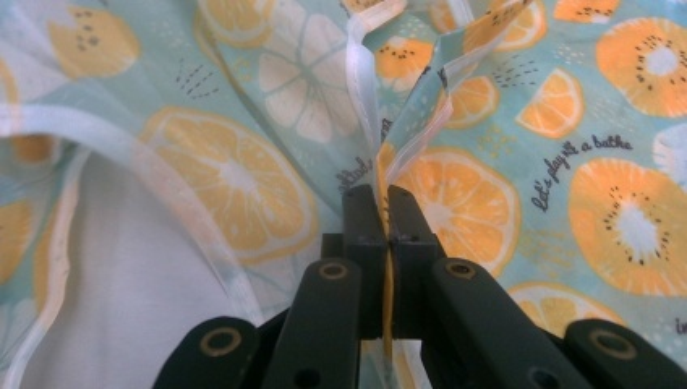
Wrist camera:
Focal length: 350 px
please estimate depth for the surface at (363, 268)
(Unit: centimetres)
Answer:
Around 8.2 cm.
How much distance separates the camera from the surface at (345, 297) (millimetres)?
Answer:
Around 65 mm.
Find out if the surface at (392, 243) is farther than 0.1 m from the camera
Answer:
No.
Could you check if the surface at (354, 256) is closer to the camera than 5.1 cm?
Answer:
No.
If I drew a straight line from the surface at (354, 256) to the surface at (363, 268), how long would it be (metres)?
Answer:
Around 0.003 m.
